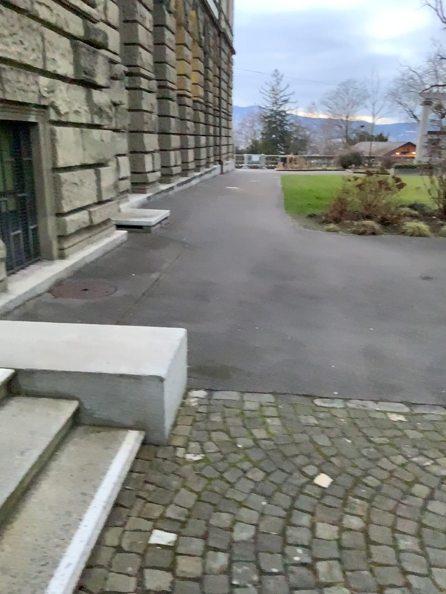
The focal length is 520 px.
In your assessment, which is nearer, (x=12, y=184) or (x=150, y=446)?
(x=150, y=446)

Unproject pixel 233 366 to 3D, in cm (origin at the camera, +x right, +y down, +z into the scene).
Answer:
(7, 49, 366)

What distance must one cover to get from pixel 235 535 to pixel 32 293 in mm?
3539

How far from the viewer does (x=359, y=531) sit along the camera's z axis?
7.02ft

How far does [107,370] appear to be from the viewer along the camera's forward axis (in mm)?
2614

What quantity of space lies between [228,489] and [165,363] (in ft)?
2.35

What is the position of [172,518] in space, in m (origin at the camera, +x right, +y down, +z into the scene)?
(-0.21, 0.94, 2.19)

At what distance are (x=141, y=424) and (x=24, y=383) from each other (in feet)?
2.09

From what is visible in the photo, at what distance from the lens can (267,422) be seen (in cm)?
296

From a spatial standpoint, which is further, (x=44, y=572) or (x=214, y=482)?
(x=214, y=482)

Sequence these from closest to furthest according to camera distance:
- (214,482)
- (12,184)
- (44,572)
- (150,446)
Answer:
(44,572), (214,482), (150,446), (12,184)

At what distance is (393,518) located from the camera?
7.25 ft

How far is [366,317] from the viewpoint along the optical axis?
4780 mm

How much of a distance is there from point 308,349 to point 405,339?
0.89 metres

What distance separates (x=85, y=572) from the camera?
1.89 metres

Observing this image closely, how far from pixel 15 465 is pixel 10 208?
327 cm

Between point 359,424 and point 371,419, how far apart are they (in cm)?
10

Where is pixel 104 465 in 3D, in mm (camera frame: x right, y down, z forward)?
(-537, 768, 2353)

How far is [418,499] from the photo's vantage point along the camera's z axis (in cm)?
234

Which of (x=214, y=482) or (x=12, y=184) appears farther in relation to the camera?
(x=12, y=184)

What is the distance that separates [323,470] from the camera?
2523 mm

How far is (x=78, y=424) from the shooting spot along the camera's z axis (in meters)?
2.67

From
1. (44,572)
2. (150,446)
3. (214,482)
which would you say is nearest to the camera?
(44,572)
